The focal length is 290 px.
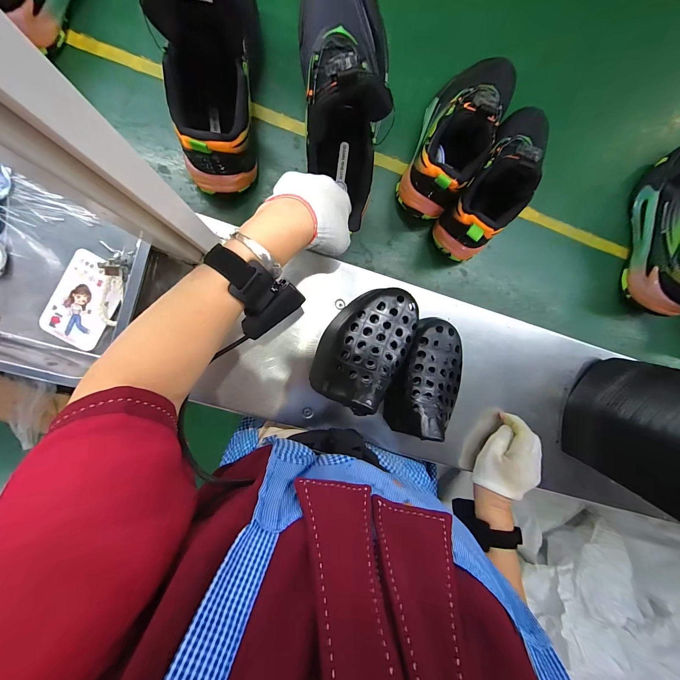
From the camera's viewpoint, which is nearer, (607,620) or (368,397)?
(368,397)

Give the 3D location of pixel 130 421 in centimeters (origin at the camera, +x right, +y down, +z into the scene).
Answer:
(-14.1, 5.5, 19.5)

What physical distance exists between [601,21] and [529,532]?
3.305 ft

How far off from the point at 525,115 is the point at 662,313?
1.198 feet

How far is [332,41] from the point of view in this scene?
0.295m

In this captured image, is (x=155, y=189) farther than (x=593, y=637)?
No

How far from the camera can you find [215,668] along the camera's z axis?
0.128 meters

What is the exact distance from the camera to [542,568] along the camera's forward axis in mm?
564

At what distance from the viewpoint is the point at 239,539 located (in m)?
0.166

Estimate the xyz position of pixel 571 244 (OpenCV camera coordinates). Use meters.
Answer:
(0.373, -0.155, 0.468)

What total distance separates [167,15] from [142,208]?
20.7cm

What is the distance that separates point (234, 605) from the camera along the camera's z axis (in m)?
0.147

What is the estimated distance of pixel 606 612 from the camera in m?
0.530

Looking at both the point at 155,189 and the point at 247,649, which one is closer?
the point at 247,649

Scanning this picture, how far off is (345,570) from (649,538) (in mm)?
896

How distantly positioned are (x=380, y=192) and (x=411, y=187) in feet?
0.196

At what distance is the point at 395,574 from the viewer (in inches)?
7.38

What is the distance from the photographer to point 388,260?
1.434ft

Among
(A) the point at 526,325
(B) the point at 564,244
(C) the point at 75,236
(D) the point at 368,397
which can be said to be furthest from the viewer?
(B) the point at 564,244

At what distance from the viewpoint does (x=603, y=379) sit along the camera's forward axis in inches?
16.46

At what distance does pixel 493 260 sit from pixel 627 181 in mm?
286

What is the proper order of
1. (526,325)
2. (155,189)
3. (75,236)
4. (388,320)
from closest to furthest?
(155,189), (388,320), (75,236), (526,325)

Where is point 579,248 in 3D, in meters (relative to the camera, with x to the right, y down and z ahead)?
(0.393, -0.149, 0.475)
